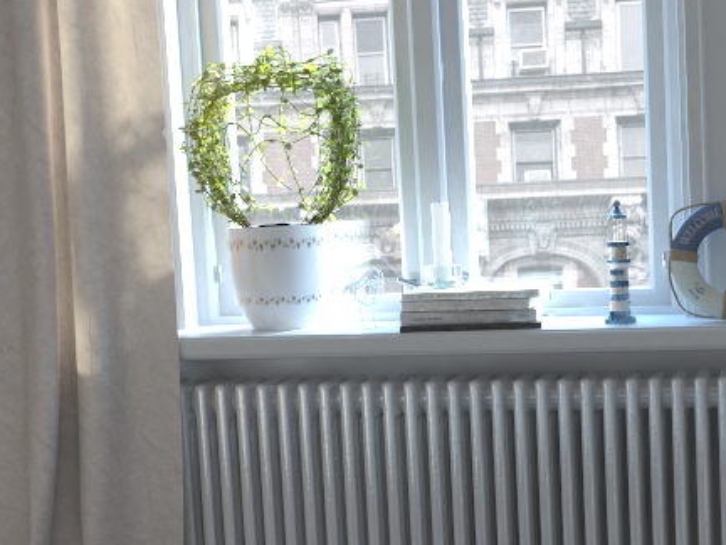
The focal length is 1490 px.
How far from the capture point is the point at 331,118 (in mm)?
3019

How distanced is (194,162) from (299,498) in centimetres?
71

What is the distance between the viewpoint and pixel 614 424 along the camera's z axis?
9.11 feet

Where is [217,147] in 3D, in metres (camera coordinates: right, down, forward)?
(-0.30, -0.26, 3.24)

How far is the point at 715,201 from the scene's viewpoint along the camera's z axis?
2815 mm

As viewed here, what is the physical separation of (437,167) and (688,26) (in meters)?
0.59

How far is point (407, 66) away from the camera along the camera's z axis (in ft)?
10.2

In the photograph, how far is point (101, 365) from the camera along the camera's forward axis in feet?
9.67

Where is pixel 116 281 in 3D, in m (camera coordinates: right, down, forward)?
(-0.47, 0.02, 2.97)

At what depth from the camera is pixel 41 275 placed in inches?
115

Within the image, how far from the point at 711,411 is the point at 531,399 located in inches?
14.1

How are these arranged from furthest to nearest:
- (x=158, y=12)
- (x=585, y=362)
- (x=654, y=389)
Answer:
(x=158, y=12)
(x=585, y=362)
(x=654, y=389)

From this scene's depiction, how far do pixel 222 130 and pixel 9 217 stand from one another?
490mm

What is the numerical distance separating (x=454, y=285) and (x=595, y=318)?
0.95 ft

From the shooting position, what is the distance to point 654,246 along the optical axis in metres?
2.97

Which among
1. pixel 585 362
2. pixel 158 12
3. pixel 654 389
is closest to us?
pixel 654 389

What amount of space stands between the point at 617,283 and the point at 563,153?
362 mm

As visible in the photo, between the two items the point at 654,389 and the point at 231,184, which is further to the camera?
the point at 231,184

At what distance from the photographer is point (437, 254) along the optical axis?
9.63 feet

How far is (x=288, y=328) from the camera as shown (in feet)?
9.96

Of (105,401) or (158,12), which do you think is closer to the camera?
(105,401)

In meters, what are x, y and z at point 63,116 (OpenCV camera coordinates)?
(-0.58, -0.30, 3.02)

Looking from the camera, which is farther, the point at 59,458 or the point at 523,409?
the point at 59,458
